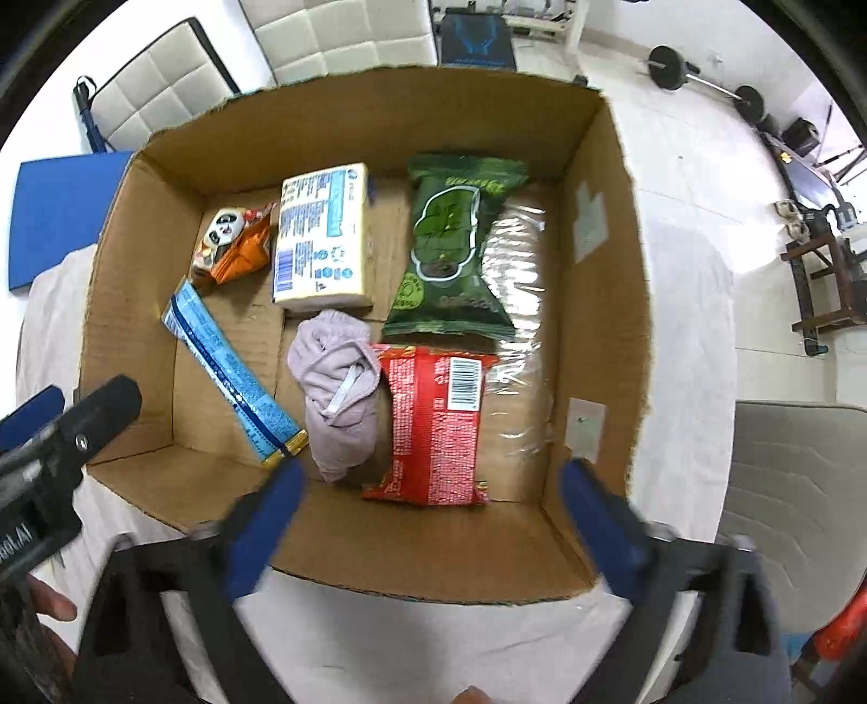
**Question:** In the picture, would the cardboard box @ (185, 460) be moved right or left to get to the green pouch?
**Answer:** Right

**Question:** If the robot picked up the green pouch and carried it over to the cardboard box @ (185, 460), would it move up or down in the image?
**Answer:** Down

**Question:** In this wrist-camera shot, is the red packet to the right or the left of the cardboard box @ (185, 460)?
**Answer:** Right

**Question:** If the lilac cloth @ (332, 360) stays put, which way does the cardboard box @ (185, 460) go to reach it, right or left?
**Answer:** Right

